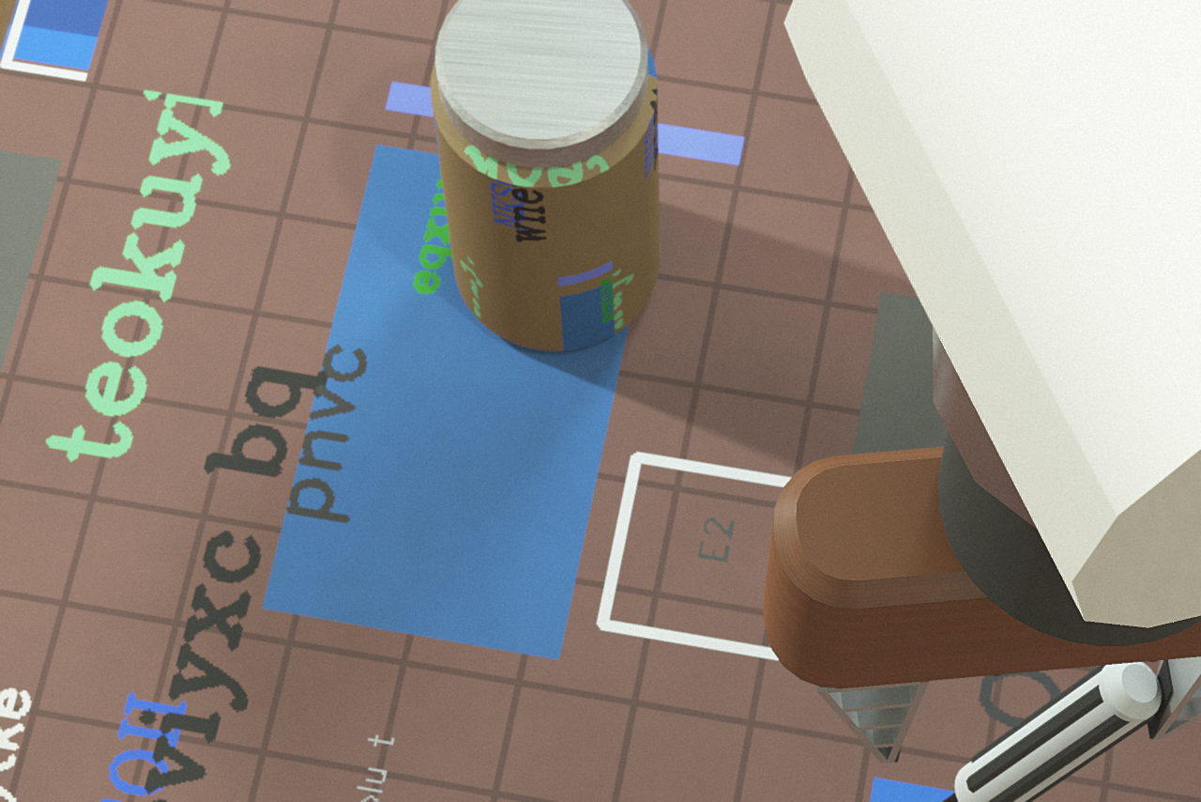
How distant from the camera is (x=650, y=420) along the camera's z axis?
106.8 centimetres

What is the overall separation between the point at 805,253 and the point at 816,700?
15.0 centimetres

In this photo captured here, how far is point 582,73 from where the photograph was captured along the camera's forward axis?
96.6 centimetres

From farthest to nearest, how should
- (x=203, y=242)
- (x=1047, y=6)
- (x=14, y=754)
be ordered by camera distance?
(x=203, y=242) → (x=14, y=754) → (x=1047, y=6)

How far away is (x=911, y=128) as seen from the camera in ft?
1.845

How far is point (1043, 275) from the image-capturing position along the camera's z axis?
1.779 ft

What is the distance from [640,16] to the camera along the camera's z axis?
1.128 meters

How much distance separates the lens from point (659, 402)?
42.16 inches

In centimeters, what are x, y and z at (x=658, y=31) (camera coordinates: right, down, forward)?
(1.9, -12.1, 112.6)

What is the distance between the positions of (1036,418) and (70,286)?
23.40 inches

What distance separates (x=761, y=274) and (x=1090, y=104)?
1.807 ft

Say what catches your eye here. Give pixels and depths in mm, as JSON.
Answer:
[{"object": "jar", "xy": [549, 165], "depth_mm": 967}]

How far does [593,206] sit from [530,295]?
2.23 inches

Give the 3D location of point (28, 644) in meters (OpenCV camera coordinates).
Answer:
(-0.173, 0.074, 1.042)

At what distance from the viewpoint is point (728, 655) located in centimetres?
103.6

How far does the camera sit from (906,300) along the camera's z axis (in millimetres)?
1083

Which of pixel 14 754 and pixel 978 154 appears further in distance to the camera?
pixel 14 754

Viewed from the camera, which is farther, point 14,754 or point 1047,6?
point 14,754
